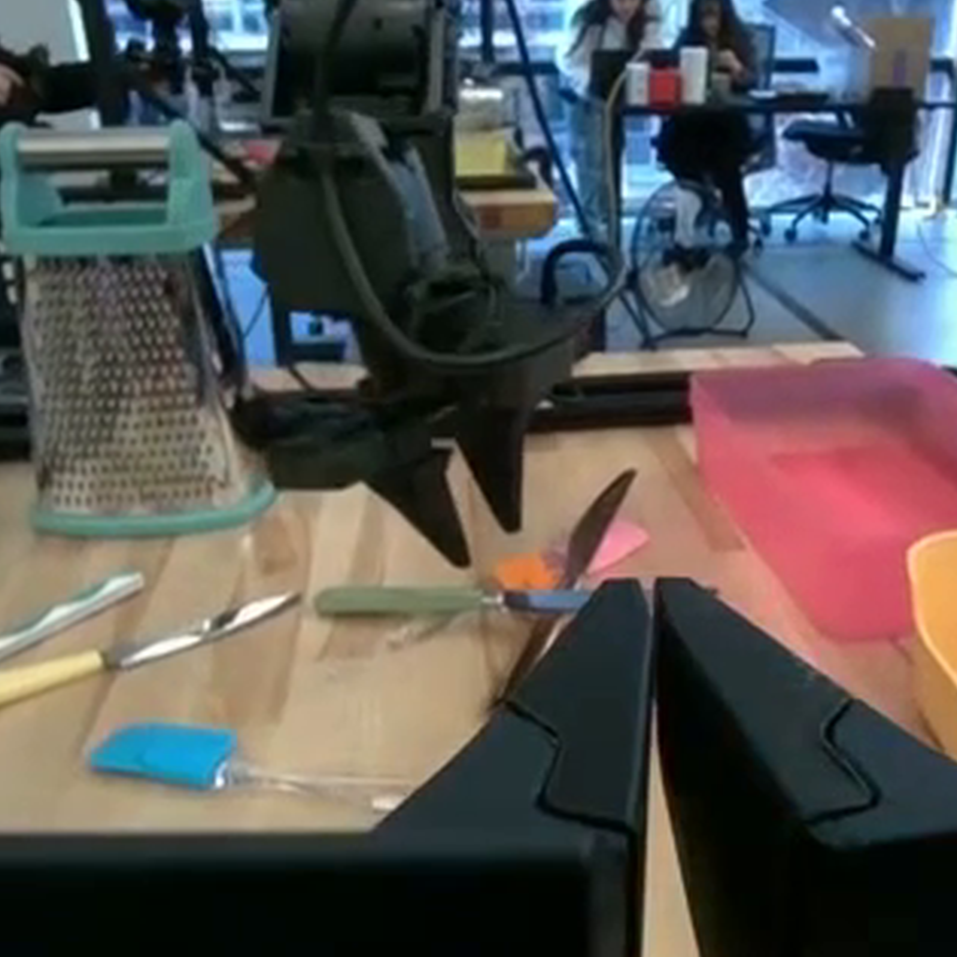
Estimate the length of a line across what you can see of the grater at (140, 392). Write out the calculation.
Actual span ~ 24.3 cm
Edge pixels: (112, 133), (156, 535)
Span in the image = sqrt((156 - 112)**2 + (535 - 133)**2) = 404 px
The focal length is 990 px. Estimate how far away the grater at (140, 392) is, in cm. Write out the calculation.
Distance from the camera = focal length * actual span / span in the image = 990 * 24.3 / 404 = 59.5 cm
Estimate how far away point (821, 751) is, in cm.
6.8
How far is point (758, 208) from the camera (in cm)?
477.6
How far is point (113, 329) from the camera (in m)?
0.59
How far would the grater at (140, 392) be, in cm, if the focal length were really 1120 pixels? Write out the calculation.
Distance from the camera = focal length * actual span / span in the image = 1120 * 24.3 / 404 = 67.4 cm
